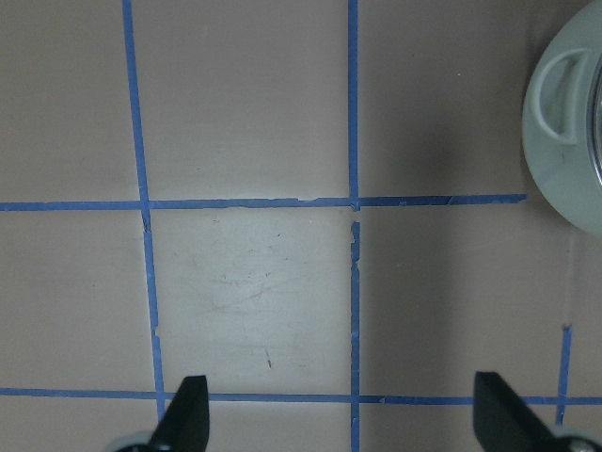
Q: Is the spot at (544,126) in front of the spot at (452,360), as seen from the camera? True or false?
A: True.
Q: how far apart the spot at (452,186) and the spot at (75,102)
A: 42 centimetres.
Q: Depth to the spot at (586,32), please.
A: 35 centimetres.
